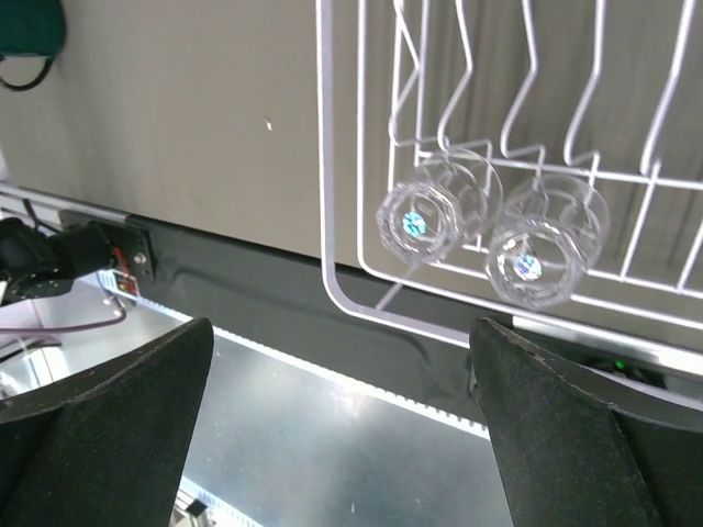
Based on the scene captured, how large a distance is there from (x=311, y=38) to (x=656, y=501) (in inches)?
13.72

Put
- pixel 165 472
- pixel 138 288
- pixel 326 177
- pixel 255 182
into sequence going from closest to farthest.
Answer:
pixel 165 472
pixel 326 177
pixel 255 182
pixel 138 288

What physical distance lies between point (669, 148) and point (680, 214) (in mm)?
40

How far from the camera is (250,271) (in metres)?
0.46

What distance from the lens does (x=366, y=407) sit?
447 mm

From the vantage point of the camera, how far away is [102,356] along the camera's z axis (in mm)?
737

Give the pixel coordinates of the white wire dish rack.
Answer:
(325, 132)

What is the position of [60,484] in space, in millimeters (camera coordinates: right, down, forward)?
(-48, 36, 70)

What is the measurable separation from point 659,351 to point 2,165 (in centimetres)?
88.6

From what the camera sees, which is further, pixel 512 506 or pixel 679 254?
pixel 679 254

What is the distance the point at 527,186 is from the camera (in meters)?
0.27

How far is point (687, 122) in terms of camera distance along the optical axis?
0.23m

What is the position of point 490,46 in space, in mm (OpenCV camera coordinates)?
(88, -139, 269)

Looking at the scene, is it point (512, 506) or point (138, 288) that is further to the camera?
point (138, 288)

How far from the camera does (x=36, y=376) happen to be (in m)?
0.95

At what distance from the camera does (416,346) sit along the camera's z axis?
385mm

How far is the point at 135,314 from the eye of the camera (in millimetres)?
622

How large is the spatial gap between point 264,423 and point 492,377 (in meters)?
0.48
